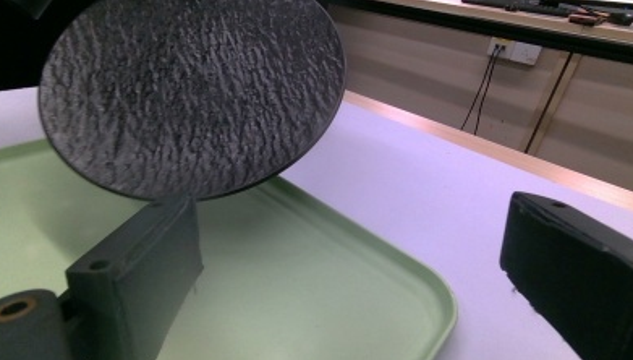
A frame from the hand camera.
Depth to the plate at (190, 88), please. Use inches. Roughly 10.1 in.
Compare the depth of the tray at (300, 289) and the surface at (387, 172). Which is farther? The surface at (387, 172) is further away.
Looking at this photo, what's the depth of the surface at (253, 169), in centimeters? Roughly 23.2 cm.
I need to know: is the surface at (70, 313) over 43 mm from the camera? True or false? true
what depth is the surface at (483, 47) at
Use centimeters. About 134.2 cm.
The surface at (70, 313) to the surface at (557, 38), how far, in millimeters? Straight line: 1363 mm.
